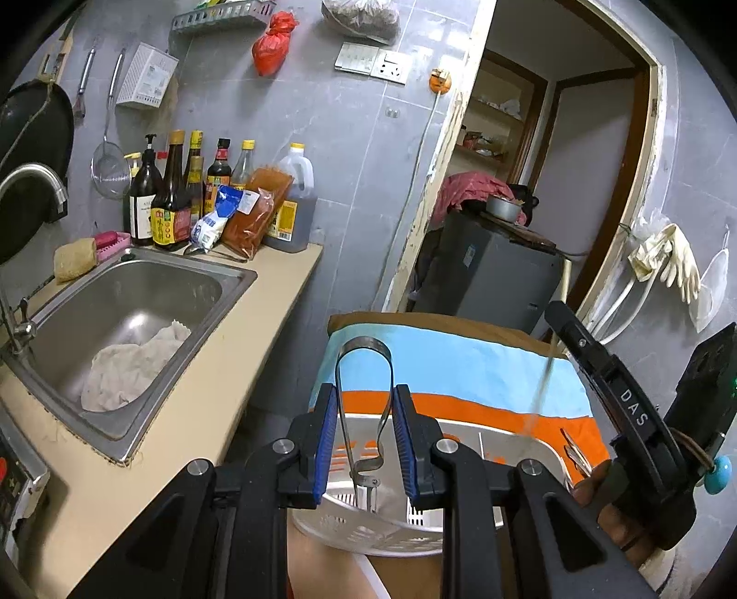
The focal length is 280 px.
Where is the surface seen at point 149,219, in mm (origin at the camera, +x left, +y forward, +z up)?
(476, 464, 225)

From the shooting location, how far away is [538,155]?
1.398m

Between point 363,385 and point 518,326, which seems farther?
point 518,326

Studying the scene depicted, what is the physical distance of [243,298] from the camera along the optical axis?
439 millimetres

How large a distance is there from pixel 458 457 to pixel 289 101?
75.0cm

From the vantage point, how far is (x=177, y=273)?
477mm

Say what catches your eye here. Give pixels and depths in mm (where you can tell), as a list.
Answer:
- white perforated basket (359,535): 147 mm
- steel sink (74,295)
- beige counter (221,383): 295 mm
- white rag (134,360): 388 mm
- blurred chopstick (548,370)
- open doorway (529,184): 1520 mm

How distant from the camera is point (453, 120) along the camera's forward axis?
1.773 feet

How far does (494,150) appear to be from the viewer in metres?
1.610

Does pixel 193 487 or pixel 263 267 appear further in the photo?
pixel 263 267

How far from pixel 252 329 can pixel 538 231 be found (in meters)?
1.692

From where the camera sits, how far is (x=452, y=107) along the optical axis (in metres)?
0.517

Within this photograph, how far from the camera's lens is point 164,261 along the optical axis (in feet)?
1.554

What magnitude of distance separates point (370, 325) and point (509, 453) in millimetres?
313

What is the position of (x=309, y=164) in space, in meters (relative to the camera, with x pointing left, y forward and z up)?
(0.121, 0.551, 0.347)

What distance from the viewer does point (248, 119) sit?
532 mm

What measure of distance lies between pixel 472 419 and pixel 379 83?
27.83 inches

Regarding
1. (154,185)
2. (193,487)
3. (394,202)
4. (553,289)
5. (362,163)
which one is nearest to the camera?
(193,487)
